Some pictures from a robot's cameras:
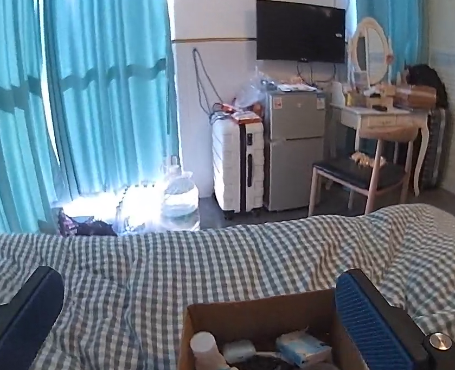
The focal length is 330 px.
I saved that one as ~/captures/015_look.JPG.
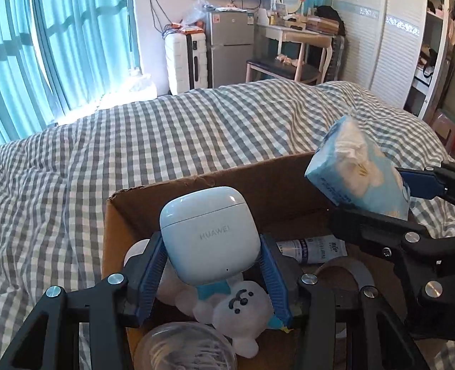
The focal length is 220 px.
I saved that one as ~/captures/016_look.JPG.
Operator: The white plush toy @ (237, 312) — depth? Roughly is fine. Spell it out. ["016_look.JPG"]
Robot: Eleven centimetres
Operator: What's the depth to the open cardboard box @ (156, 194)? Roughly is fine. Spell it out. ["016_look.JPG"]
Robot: Fifteen centimetres
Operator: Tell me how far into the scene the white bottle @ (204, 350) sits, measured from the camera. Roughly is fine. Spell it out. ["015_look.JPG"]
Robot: Thirty-nine centimetres
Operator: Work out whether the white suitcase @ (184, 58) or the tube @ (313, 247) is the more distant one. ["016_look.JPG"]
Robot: The white suitcase
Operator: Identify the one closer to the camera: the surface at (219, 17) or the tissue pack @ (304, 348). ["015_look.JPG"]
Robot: The tissue pack @ (304, 348)
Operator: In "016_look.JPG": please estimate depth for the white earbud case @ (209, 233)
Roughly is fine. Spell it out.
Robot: Ten centimetres
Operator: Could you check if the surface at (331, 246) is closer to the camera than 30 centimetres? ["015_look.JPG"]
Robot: No
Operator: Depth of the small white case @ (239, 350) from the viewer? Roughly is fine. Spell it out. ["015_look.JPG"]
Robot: Forty-five centimetres
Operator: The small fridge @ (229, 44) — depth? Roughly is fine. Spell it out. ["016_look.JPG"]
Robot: One hundred fifty-five centimetres
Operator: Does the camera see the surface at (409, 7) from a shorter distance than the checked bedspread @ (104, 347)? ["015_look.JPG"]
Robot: No
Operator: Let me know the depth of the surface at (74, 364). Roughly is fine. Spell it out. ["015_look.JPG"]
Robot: Forty-one centimetres
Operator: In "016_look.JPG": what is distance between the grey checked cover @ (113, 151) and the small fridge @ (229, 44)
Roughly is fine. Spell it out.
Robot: One hundred sixty-eight centimetres
